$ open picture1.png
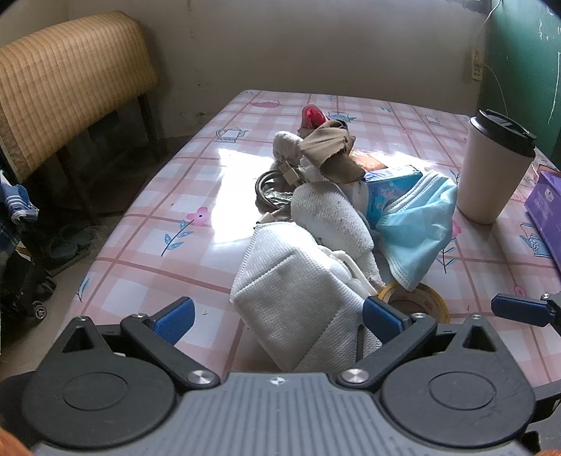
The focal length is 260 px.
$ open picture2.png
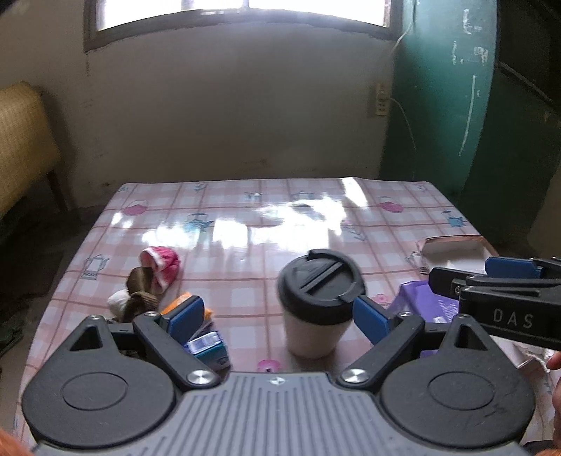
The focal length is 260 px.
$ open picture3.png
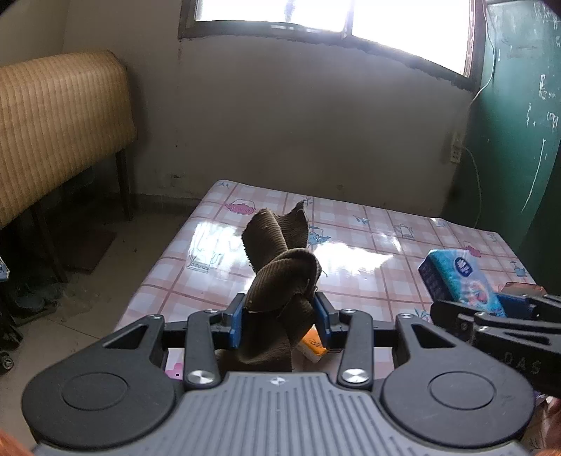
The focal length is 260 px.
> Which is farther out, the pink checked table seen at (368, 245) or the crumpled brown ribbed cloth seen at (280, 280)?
The pink checked table.
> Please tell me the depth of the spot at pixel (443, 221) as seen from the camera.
0.621m.
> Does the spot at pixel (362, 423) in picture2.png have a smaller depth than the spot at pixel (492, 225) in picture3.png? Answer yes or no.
Yes.
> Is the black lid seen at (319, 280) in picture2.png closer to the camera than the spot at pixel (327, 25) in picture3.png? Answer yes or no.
Yes.
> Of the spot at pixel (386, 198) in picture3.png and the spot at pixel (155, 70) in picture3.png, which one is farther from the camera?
The spot at pixel (386, 198) in picture3.png.
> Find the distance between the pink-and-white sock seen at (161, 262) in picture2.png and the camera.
0.337m.
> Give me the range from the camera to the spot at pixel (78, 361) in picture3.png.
0.054m.
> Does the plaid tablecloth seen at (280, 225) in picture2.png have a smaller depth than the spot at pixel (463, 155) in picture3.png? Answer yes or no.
Yes.
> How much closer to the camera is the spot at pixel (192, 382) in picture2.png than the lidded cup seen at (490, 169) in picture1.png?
0.133m.
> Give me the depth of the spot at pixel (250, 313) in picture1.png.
0.152m.
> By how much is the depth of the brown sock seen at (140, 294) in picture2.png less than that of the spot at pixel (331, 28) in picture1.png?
0.549m.
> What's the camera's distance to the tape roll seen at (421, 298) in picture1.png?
0.173m.
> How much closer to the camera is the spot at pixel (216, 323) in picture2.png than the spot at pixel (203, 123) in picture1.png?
0.848m.
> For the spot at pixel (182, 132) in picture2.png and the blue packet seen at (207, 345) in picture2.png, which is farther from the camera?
The spot at pixel (182, 132) in picture2.png.
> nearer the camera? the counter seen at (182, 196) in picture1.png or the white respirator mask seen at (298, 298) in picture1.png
The white respirator mask.
